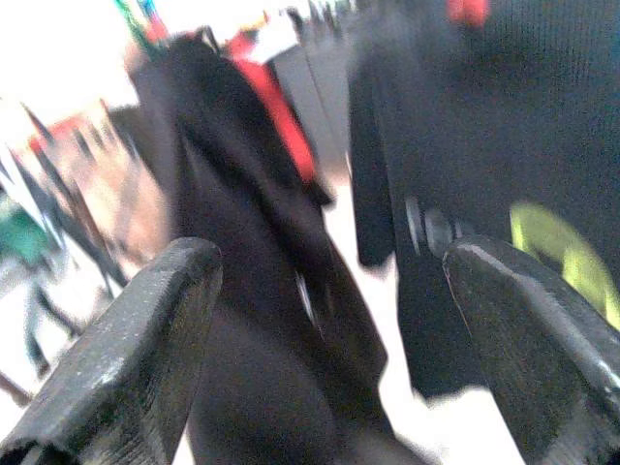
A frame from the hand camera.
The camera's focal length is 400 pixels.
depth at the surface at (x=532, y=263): 2.9 inches
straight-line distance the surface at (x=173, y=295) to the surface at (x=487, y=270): 2.4 inches
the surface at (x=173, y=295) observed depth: 2.5 inches
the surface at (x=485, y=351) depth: 3.3 inches
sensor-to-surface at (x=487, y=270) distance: 3.2 inches
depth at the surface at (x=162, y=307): 2.5 inches
